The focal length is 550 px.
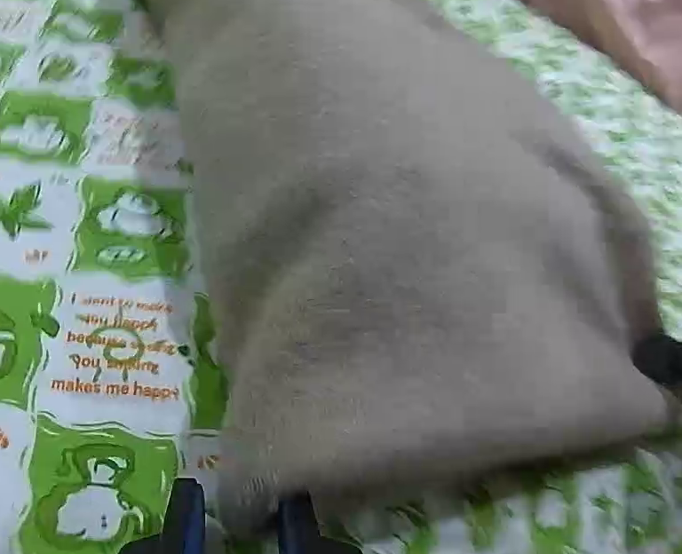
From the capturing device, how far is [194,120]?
179mm

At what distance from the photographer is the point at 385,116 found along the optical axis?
0.17 metres

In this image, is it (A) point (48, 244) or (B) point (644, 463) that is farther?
(B) point (644, 463)

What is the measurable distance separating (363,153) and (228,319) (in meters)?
0.06

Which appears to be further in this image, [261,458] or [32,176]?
[32,176]

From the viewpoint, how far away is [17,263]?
146mm

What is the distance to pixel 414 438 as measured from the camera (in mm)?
131

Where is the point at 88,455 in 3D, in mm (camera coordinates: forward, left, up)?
(122, 63, -45)

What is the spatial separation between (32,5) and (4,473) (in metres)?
0.25

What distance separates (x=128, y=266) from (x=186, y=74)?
84 millimetres

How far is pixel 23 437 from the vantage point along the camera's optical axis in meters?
0.12

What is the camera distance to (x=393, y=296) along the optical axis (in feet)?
0.47

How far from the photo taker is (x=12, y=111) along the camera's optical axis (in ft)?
0.61

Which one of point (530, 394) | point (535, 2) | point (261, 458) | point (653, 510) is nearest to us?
point (261, 458)

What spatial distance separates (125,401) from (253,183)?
71 mm

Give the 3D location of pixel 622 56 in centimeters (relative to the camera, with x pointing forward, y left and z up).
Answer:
(69.0, -42.6, 33.4)

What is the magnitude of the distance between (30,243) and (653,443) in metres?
0.30

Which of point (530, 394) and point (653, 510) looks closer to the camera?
point (530, 394)

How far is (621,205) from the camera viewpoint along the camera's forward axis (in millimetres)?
236

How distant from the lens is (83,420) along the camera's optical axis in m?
0.13

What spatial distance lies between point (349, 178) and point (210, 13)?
0.11 meters

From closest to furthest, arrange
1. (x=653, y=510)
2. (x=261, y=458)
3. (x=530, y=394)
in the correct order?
(x=261, y=458) < (x=530, y=394) < (x=653, y=510)

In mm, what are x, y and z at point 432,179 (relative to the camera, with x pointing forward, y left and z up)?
(163, -28, 30)
